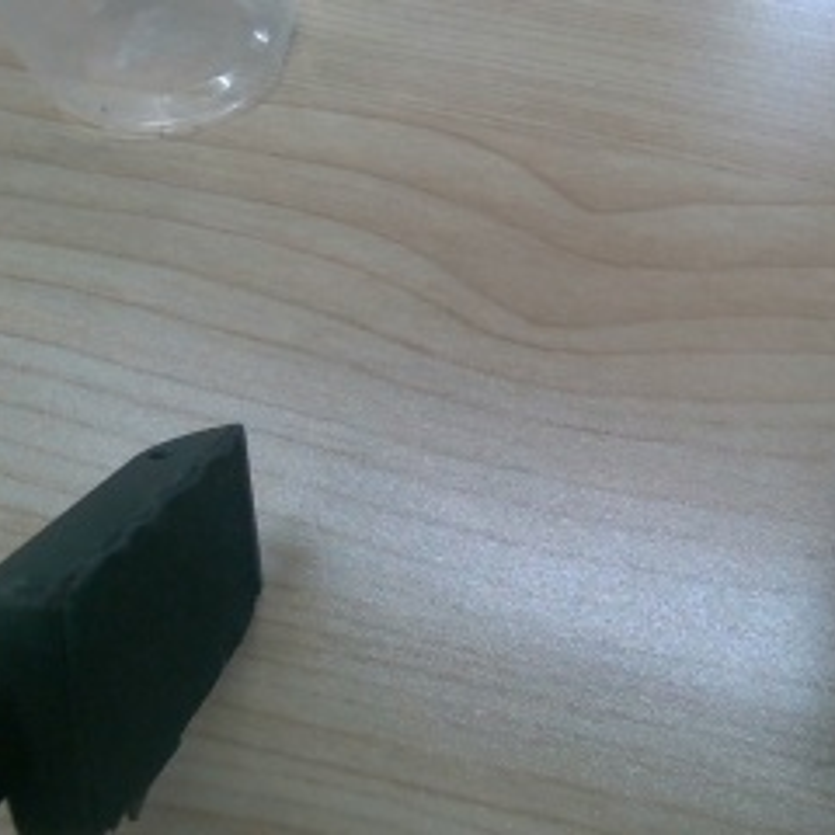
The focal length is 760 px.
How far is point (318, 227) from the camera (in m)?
0.128
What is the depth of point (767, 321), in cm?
12.0
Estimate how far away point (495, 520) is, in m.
0.105
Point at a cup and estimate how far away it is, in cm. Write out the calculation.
Location: (147, 64)
Edges: (29, 67), (280, 67)
Size in the image = 280 - 29 = 251 px
Actual size ≈ 4.5 cm
Distance = focal length × actual size / size in the image = 760 × 4.5 / 251 = 13.6 cm
